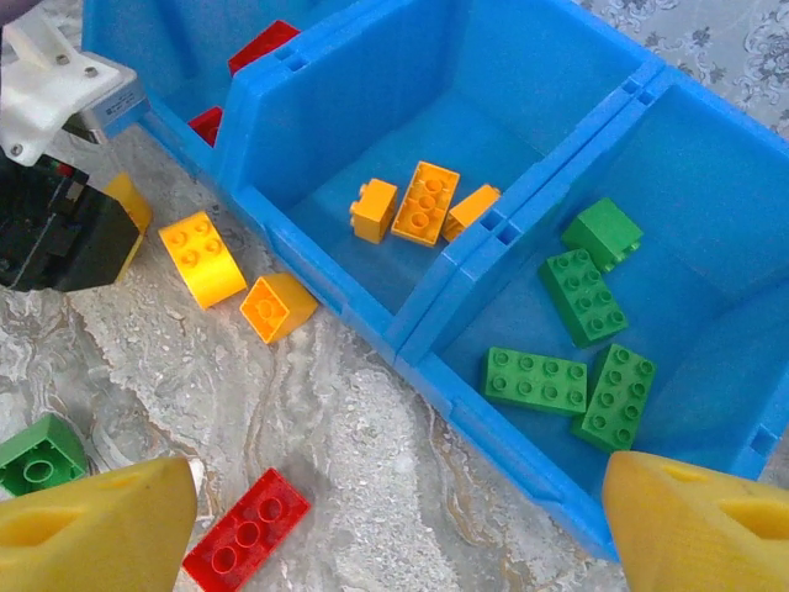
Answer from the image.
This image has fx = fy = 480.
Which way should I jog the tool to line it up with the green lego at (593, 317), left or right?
Right
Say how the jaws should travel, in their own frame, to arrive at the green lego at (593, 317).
Right 130 mm, then down 76 mm, then forward 212 mm
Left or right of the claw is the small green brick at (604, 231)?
Right
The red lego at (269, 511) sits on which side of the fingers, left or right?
Left
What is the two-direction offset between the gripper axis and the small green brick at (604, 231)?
Right 144 mm, then down 29 mm
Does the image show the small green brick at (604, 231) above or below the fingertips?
Above
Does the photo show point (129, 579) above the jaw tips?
No
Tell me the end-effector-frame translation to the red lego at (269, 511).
Left 70 mm, then down 145 mm, then forward 117 mm
